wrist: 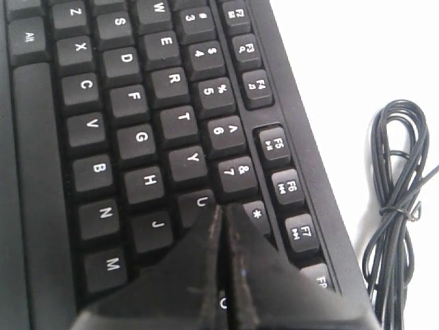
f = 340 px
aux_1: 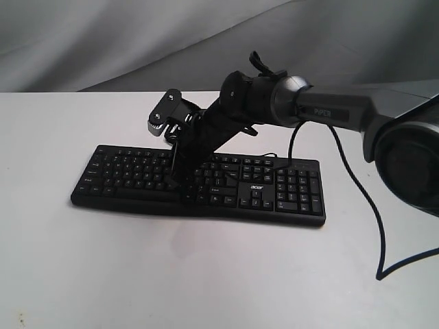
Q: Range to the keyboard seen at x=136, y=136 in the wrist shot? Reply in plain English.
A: The camera sees the keyboard seen at x=136, y=136 in the wrist shot at a depth of 14.3 centimetres.
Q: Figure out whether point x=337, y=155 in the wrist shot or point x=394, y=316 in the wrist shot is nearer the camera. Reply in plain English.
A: Depth-wise, of point x=394, y=316 in the wrist shot and point x=337, y=155 in the wrist shot, the nearer is point x=394, y=316 in the wrist shot.
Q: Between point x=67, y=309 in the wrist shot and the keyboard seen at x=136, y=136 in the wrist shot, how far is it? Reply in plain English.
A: As the crow flies, the keyboard seen at x=136, y=136 in the wrist shot to point x=67, y=309 in the wrist shot is 6.9 centimetres.
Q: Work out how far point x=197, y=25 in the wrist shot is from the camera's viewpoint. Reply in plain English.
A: The camera sees point x=197, y=25 in the wrist shot at a depth of 16.1 centimetres.
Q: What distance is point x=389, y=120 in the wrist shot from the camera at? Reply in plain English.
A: The depth of point x=389, y=120 in the wrist shot is 18.0 centimetres.
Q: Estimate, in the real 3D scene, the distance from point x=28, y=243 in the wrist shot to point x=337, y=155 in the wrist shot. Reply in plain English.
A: The distance of point x=28, y=243 in the wrist shot from point x=337, y=155 in the wrist shot is about 14.3 centimetres.
